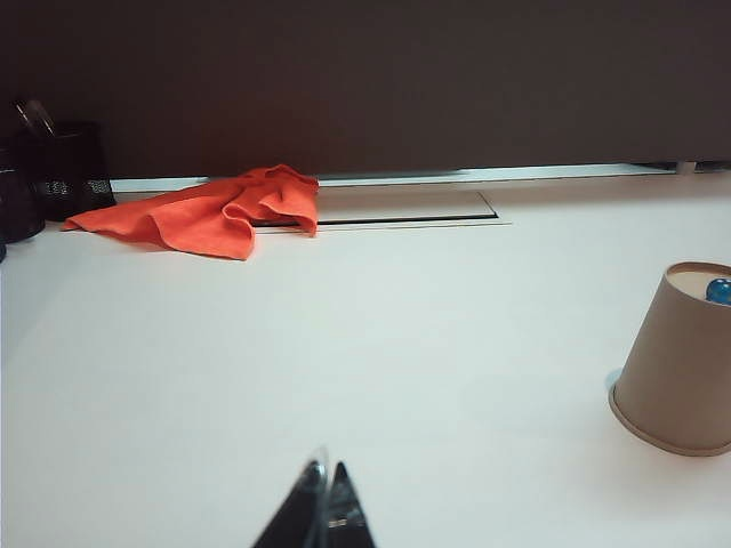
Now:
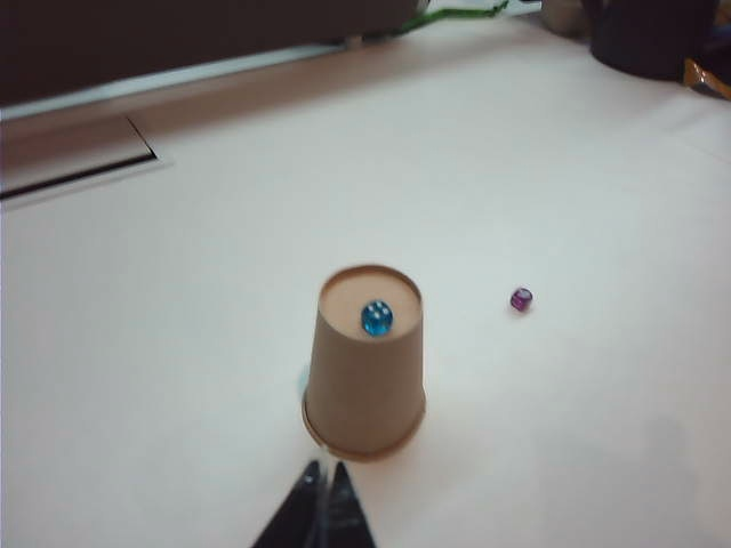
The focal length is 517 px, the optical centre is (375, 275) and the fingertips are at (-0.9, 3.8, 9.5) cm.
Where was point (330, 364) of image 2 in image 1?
[666, 334]
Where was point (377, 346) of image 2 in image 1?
[725, 310]
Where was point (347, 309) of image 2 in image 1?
[693, 286]
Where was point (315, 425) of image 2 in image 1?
[624, 407]
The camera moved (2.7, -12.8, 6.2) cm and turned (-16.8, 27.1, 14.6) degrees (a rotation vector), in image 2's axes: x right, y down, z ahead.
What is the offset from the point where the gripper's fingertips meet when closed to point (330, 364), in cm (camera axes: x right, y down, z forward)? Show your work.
In image 1: (666, 334)
Lens distortion: small
Corrected for the turn = (666, 334) rotated by (16.8, -27.1, -14.6) degrees = (386, 144)
Disparity in y = 144 - 364 = -220 px
Pixels from centre = 144 - 275 = -131 px
Depth = (focal length * move down - pixels from centre * move ahead) / disparity = (517 * (-12.8) - (-131) * 6.2) / (-220) = (-6617.6 - (-812.2)) / (-220) = -5805.4 / (-220) = 26.4 cm
Right of the camera = (x - centre x) * depth / focal length = (330 - 375) * 26.4 / 517 = -2.3 cm
Down from the camera = (y - centre y) * depth / focal length = (364 - 275) * 26.4 / 517 = 4.5 cm
From the fingertips = (right, down, depth) - fingertips = (-2.3, 4.5, 26.4) - (-0.9, 3.8, 9.5) = (-1.4, 0.7, 16.9) cm
If I closed now, would that point be between the fingertips? no
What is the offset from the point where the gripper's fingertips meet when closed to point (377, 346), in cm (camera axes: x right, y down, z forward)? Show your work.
In image 1: (725, 310)
Lens distortion: small
Corrected for the turn = (725, 310) rotated by (16.8, -27.1, -14.6) degrees = (426, 112)
Disparity in y = 112 - 346 = -234 px
Pixels from centre = 112 - 275 = -163 px
Depth = (focal length * move down - pixels from centre * move ahead) / disparity = (517 * (-12.8) - (-163) * 6.2) / (-234) = (-6617.6 - (-1010.6)) / (-234) = -5607 / (-234) = 24.0 cm
Right of the camera = (x - centre x) * depth / focal length = (377 - 375) * 24.0 / 517 = 0.1 cm
Down from the camera = (y - centre y) * depth / focal length = (346 - 275) * 24.0 / 517 = 3.3 cm
From the fingertips = (right, down, depth) - fingertips = (0.1, 3.3, 24.0) - (-0.9, 3.8, 9.5) = (1.0, -0.5, 14.5) cm
If I closed now, would that point be between the fingertips? no
